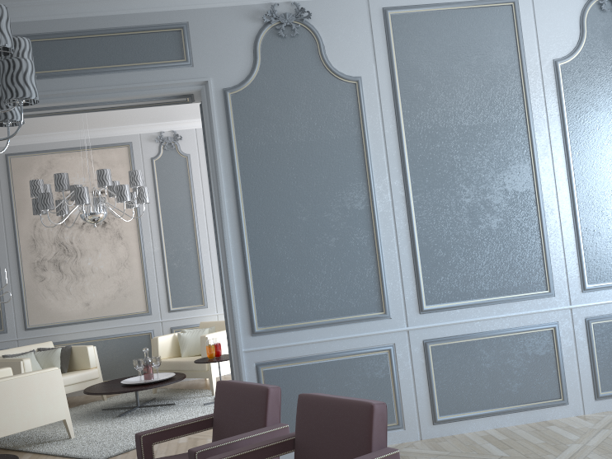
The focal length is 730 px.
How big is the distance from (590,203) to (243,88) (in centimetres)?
222

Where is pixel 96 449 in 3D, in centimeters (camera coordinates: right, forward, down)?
(-144, 501, 151)

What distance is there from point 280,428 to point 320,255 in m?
1.42

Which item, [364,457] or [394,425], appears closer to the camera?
[364,457]

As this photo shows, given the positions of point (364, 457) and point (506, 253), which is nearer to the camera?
point (364, 457)

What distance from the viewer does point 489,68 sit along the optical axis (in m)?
4.46

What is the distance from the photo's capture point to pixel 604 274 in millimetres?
4479

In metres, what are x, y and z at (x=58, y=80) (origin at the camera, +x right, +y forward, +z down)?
(-1.39, 4.16, -0.84)

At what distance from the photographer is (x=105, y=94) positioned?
4194 millimetres

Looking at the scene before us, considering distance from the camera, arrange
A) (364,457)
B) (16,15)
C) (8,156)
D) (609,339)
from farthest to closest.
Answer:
(8,156)
(609,339)
(16,15)
(364,457)

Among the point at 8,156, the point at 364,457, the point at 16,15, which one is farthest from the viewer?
the point at 8,156

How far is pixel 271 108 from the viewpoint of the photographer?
429 cm

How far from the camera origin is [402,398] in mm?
4294

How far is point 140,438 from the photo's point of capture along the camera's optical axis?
321 centimetres

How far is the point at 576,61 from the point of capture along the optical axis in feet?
14.9

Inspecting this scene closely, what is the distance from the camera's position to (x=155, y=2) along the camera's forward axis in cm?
423

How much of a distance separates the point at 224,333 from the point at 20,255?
2.44 metres

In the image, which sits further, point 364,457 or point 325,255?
point 325,255

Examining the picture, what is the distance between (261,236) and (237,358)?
2.37ft

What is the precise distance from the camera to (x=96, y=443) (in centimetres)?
518

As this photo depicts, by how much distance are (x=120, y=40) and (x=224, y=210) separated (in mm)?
1138

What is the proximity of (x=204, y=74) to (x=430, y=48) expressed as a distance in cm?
136

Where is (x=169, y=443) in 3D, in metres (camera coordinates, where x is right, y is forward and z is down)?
(-0.93, 4.97, 1.46)
